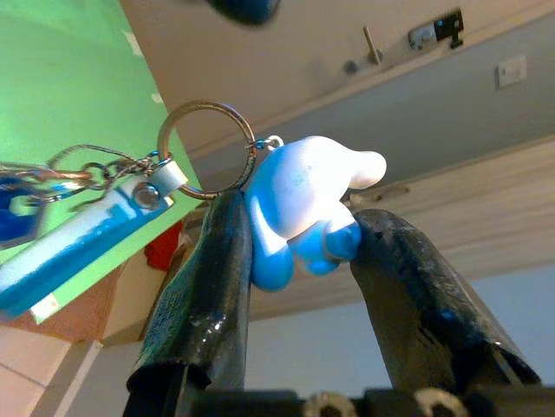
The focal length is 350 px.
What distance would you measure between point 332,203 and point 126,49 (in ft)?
2.272

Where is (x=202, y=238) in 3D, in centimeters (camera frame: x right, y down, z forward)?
(-1.6, 0.8, 7.8)

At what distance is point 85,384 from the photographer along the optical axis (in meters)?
0.880

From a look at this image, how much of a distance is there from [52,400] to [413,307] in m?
1.087

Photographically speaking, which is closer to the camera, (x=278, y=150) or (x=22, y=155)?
(x=278, y=150)

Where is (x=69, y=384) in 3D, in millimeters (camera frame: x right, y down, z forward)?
(-517, 452, 882)

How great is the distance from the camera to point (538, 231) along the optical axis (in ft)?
2.674

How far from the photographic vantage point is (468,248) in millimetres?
834

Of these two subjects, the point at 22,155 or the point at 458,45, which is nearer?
the point at 22,155

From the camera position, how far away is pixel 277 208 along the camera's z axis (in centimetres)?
9.3

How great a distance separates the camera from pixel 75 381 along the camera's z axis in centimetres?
88.8

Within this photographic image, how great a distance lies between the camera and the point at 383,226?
8.7cm

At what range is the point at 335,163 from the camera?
100mm

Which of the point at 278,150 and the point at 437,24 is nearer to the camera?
the point at 278,150

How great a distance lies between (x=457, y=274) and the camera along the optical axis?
0.228 ft

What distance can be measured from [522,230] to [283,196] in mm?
937

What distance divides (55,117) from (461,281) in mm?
522

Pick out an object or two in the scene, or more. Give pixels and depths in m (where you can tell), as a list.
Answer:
- figurine [299, 204]: 0.092 m
- ring [209, 148]
